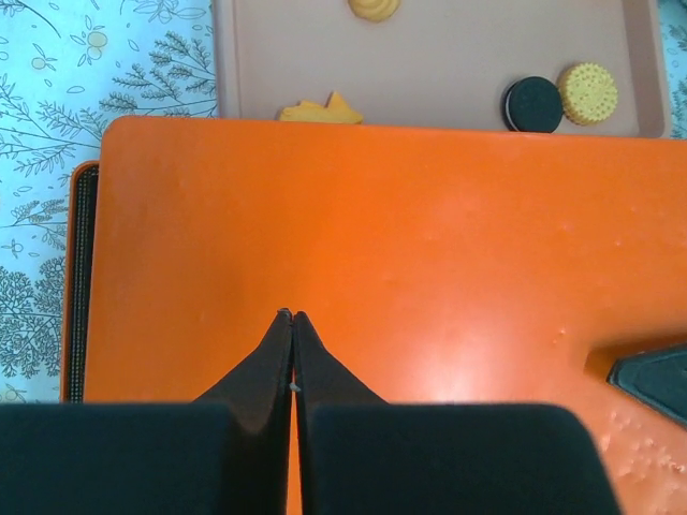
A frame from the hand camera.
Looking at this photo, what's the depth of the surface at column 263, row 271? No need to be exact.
approximately 22 centimeters

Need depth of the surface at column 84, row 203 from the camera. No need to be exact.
approximately 26 centimeters

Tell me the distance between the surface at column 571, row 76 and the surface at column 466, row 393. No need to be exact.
approximately 28 centimeters

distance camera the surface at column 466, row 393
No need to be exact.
approximately 23 centimeters

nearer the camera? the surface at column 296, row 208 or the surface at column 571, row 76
the surface at column 296, row 208

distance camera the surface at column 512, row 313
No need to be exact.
approximately 23 centimeters

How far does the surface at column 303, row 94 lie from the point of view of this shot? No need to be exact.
approximately 32 centimeters

